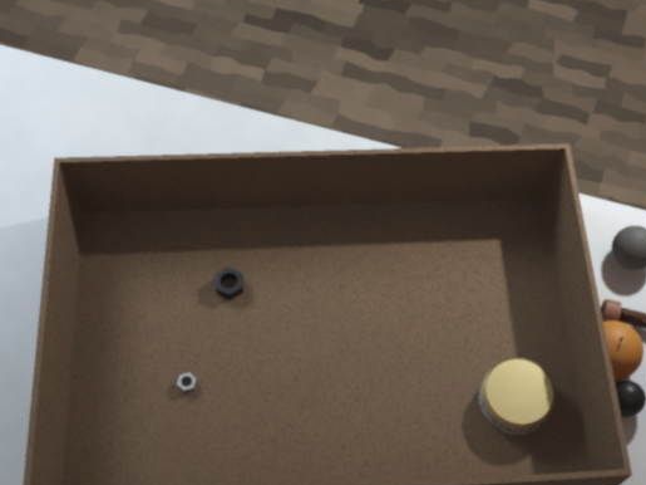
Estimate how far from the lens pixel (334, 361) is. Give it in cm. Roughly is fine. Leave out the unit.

111

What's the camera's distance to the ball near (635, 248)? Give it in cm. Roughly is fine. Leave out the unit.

113

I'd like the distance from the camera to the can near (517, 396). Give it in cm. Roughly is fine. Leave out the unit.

105

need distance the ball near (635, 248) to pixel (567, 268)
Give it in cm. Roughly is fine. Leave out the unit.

9

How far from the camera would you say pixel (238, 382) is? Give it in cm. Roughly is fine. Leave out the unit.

110

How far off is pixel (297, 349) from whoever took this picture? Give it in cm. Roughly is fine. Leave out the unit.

112

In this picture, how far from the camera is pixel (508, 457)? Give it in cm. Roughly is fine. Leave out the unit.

106

